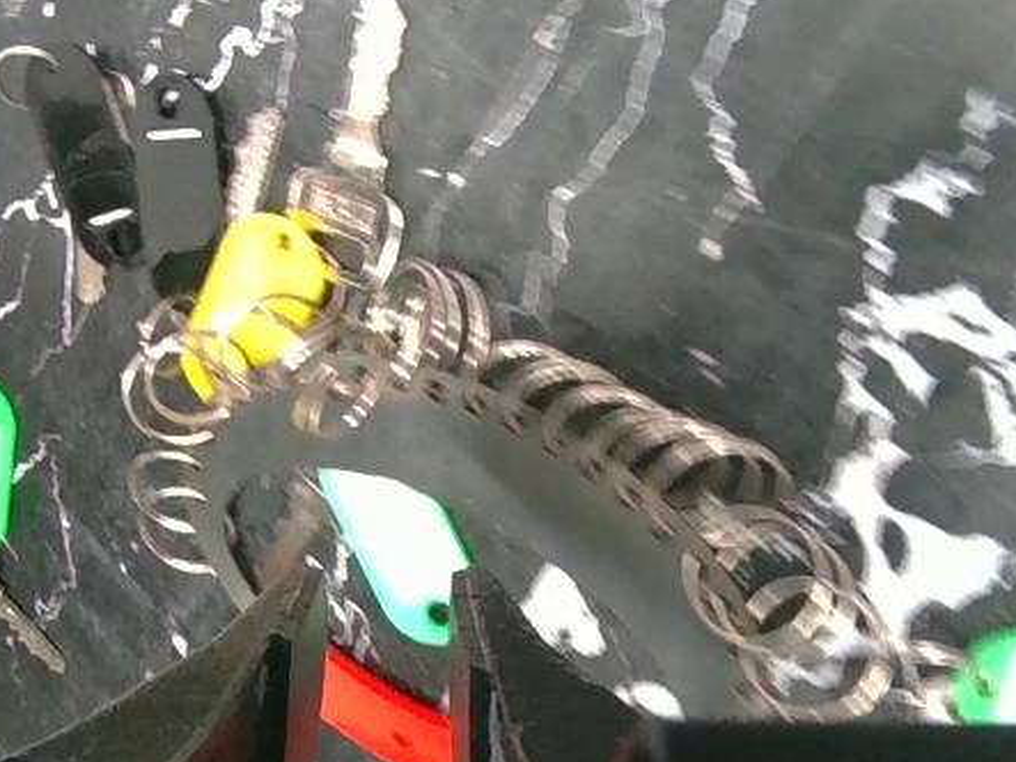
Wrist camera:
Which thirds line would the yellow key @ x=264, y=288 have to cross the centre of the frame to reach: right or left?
right

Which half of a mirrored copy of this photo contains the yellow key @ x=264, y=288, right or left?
right

